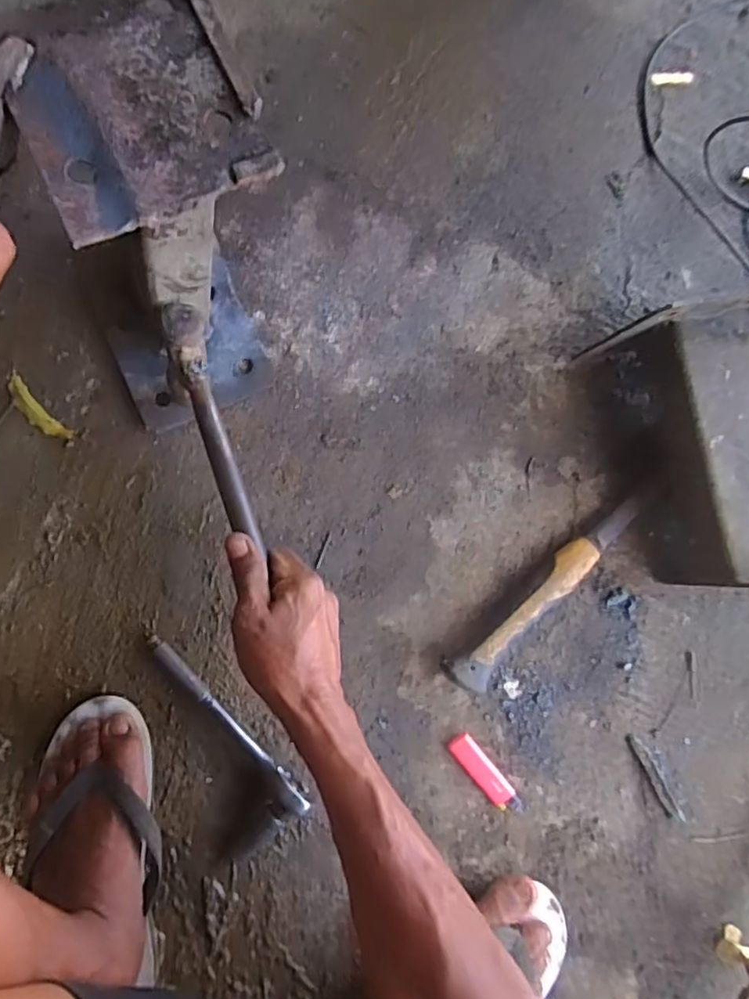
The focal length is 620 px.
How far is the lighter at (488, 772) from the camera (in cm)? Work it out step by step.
Opposite edges: (457, 734), (518, 808)
Physical size parallel to the image plane ≈ 8.6 cm
Size in pixels = √((518 - 457)² + (808 - 734)²) = 96 px
Depth = focal length · physical size / size in pixels = 620 · 8.6 / 96 = 55.5 cm
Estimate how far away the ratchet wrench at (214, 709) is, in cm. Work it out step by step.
Opposite edges: (153, 635), (306, 816)
Physical size parallel to the image plane ≈ 20.0 cm
Size in pixels = √((306 - 153)² + (816 - 635)²) = 237 px
Depth = focal length · physical size / size in pixels = 620 · 20.0 / 237 = 52.3 cm
